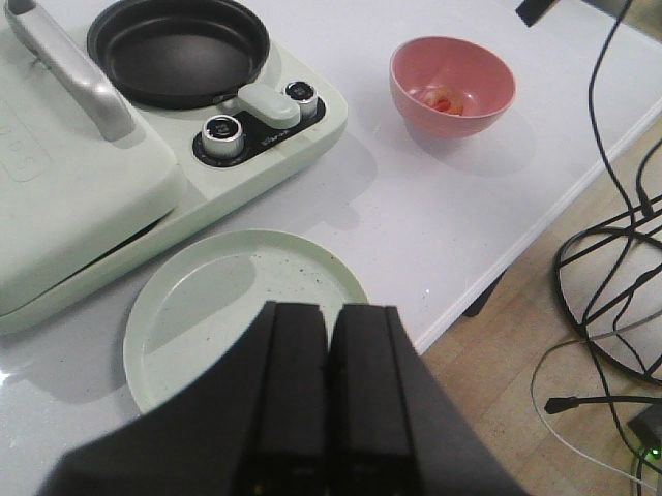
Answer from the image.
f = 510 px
> For my lab report, what is the width of the pink bowl at <430, 62>? Use a full sentence.
The true width of the pink bowl at <430, 62> is 13.7 cm.
> What's the distance to the pink bowl at <430, 62> from the camera position? Use a full sentence.
The camera is separated from the pink bowl at <430, 62> by 58.2 cm.
